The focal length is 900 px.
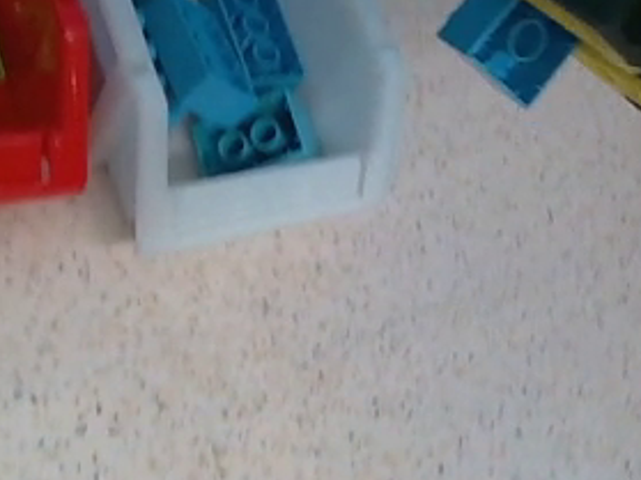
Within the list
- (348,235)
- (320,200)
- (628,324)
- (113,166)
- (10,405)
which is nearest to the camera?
(10,405)

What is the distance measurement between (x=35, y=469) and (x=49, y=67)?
14.7 cm

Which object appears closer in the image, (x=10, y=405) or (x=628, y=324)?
(x=10, y=405)

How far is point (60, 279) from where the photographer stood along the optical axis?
373 millimetres

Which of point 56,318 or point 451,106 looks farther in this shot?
point 451,106

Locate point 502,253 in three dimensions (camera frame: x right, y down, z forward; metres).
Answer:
(0.099, 0.007, 0.477)

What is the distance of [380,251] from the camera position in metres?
0.444

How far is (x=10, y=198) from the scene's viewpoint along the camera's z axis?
1.143ft

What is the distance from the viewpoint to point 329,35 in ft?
1.356

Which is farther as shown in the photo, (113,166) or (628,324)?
(628,324)

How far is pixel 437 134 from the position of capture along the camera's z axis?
0.490 metres

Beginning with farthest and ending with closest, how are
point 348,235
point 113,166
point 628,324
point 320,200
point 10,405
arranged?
point 628,324 > point 348,235 > point 320,200 > point 113,166 > point 10,405

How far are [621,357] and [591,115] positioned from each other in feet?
0.524

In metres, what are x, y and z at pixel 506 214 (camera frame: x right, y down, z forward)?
(0.104, -0.014, 0.490)

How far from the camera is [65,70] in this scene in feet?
1.092

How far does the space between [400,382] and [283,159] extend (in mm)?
118

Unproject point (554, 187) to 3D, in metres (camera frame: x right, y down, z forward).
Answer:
(0.138, -0.031, 0.514)

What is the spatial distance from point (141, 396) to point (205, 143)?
4.55 inches

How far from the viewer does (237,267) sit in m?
0.409

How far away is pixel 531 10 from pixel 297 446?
0.730ft

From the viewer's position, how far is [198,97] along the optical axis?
0.382 m

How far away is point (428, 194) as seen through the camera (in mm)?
471

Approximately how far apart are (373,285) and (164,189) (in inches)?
4.99
